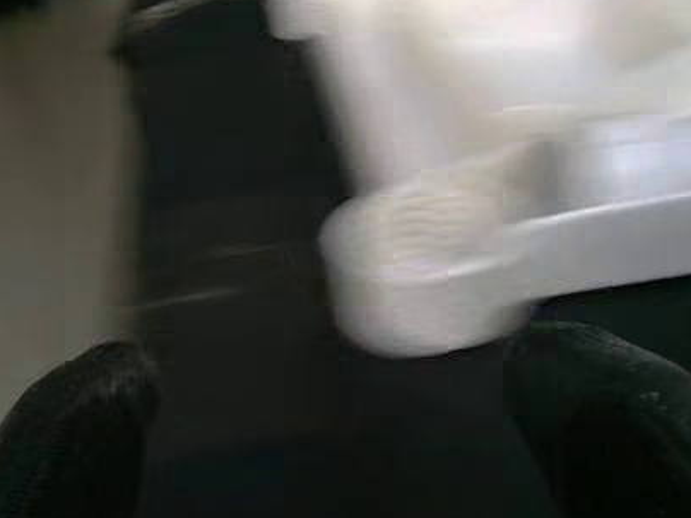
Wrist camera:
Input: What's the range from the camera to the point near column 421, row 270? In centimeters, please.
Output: About 20.4 cm.
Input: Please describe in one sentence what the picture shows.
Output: The picture is a blurry close view of a pale object with a rounded end against a dark surface, with two dark gripper fingers at the lower corners.
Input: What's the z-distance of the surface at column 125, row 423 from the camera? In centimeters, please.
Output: About 8.6 cm.
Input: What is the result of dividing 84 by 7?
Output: The result is 12.
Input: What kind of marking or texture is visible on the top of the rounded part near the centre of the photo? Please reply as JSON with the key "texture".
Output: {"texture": "faint wavy ridges or lines"}
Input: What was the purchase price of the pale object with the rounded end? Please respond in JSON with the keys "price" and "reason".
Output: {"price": null, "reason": "The price cannot be determined from the photo."}
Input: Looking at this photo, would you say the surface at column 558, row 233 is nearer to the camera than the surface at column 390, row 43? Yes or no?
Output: Yes.
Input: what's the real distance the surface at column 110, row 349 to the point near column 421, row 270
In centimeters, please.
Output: About 12.4 cm.
